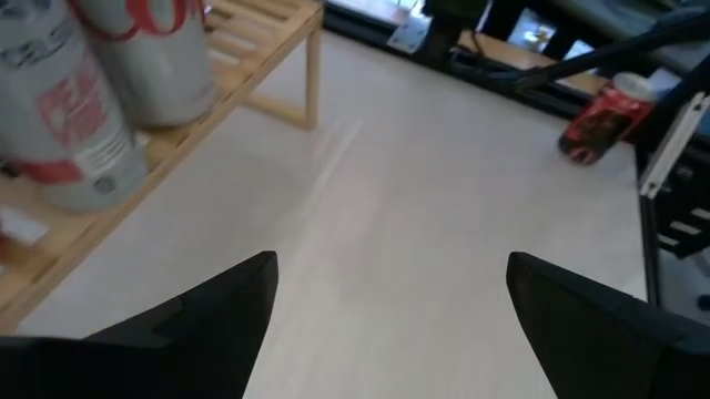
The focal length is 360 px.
**Question:** If the robot picked up the can at (68, 143) and carried it to the red canned beverage at (619, 106), would that object end up farther from the camera or closer to it than where it started?
**Answer:** farther

**Question:** With the wrist camera held in place, toward which side should the red canned beverage at (619, 106) be moved to centre it horizontally in the image?
**Answer:** left

**Question:** Can you confirm whether the red canned beverage at (619, 106) is narrower than 10 centimeters? Return a boolean.
**Answer:** True

**Question:** Quick one: in the image, is the can at (68, 143) right of the red canned beverage at (619, 106) or left of it?
**Answer:** left

